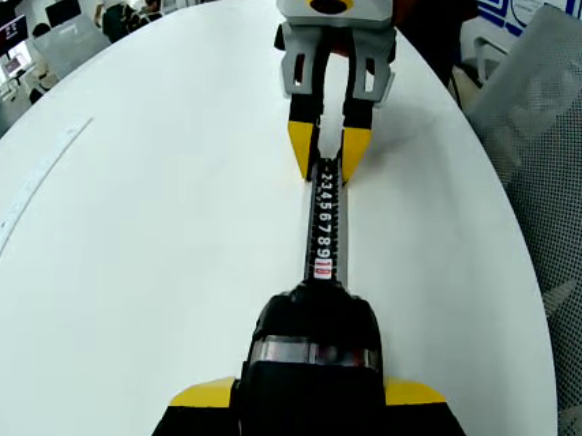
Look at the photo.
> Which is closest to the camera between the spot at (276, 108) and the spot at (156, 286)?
the spot at (156, 286)
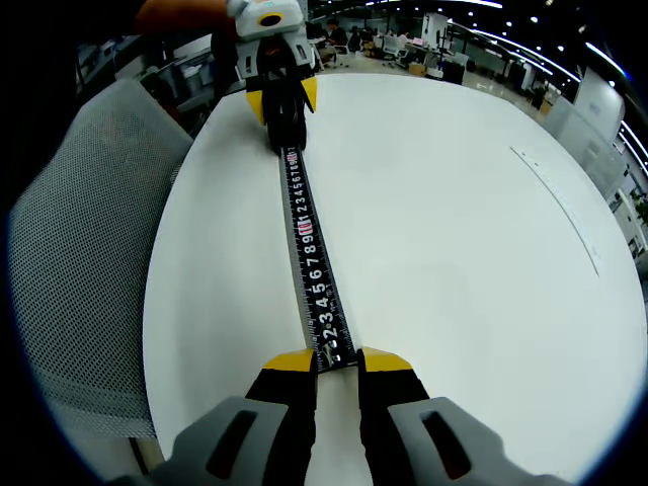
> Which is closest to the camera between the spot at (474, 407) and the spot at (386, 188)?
the spot at (474, 407)
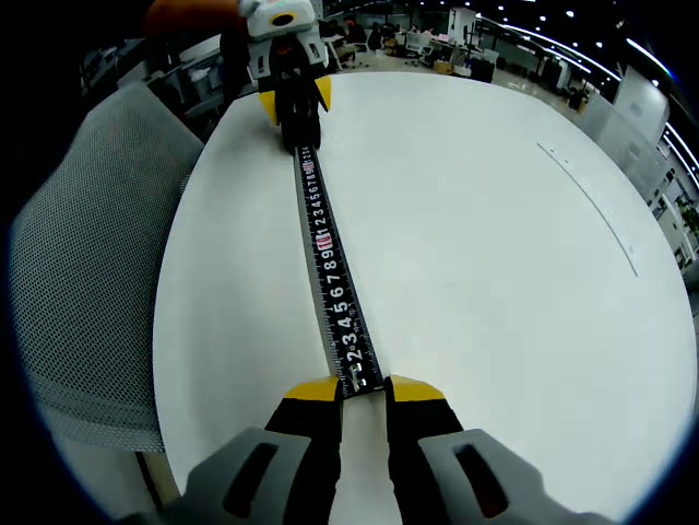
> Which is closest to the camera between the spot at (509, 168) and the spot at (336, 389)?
the spot at (336, 389)
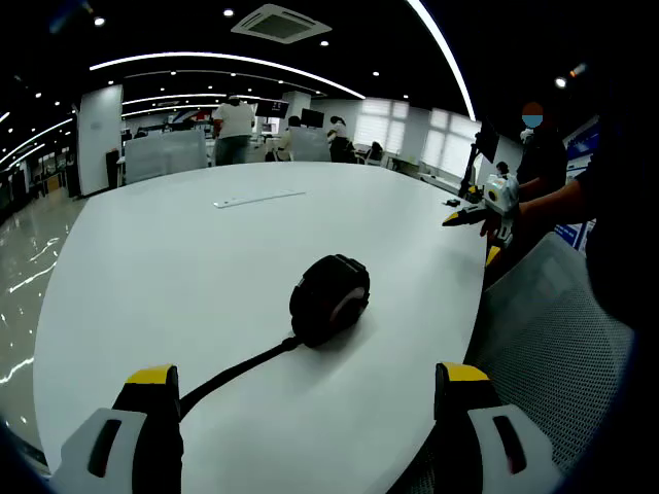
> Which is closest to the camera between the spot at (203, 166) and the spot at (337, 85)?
the spot at (203, 166)
